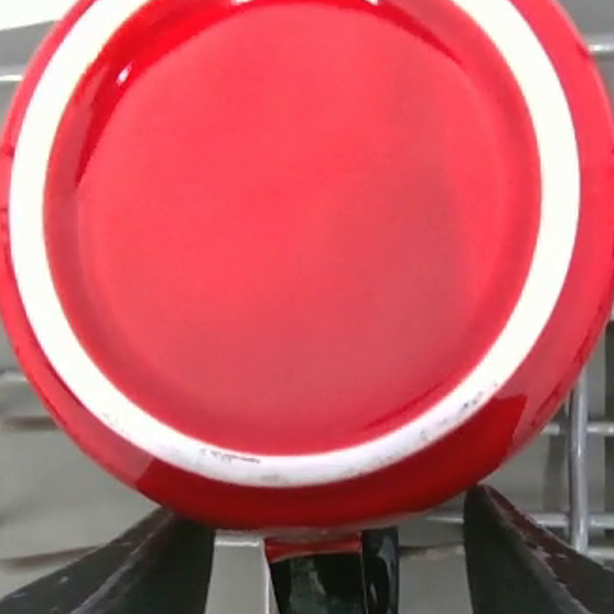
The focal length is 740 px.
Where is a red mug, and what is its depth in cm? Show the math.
Pixel: (308, 194)
Opposite edges: (25, 74), (554, 410)
Apparent size = sqrt((554 - 25)**2 + (410 - 74)**2) = 627 px
Real size ~ 8.0 cm
Distance = focal length * real size / apparent size = 740 * 8.0 / 627 = 9.4 cm
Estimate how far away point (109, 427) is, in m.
0.089
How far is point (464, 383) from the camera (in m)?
0.085
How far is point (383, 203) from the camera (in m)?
0.091
